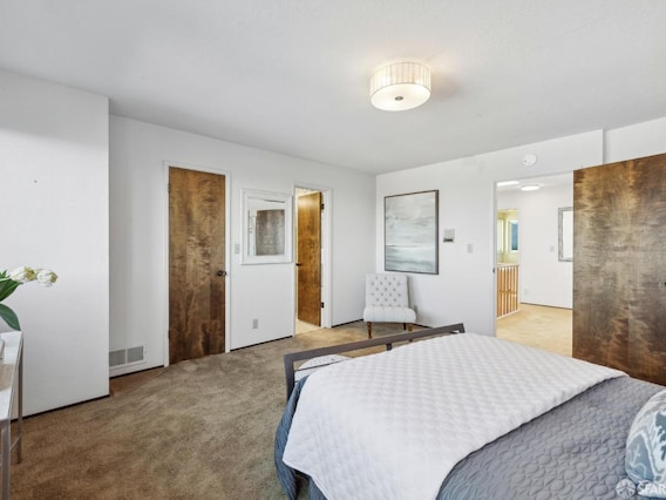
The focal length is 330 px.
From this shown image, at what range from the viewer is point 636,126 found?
128 inches

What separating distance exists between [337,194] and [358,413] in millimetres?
3959

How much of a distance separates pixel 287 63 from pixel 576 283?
343cm

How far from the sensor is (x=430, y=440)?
1034mm

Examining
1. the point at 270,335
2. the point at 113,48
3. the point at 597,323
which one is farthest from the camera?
the point at 270,335

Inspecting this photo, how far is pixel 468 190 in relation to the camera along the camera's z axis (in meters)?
4.40

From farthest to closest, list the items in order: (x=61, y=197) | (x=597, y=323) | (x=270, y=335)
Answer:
1. (x=270, y=335)
2. (x=597, y=323)
3. (x=61, y=197)

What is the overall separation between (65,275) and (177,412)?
4.28 feet

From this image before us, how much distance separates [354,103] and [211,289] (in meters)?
2.39

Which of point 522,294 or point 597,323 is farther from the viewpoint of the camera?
point 522,294

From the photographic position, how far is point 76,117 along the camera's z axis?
240 centimetres

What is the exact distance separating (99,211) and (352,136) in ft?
8.09

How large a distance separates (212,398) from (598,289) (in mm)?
3678

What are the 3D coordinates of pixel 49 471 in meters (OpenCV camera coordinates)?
(-1.54, 1.20, 1.72)

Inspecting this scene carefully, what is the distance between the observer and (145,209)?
311 cm

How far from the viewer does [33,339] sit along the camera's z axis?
7.30 ft

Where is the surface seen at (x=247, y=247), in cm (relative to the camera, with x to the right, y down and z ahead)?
(-102, -4, 387)

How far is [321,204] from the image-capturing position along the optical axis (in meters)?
4.82

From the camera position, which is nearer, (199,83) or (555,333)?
(199,83)

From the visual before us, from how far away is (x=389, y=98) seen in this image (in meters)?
2.14

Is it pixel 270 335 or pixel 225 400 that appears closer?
pixel 225 400

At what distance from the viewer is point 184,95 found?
8.36 ft

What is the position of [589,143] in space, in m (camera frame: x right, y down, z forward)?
(2.60, -1.08, 3.46)
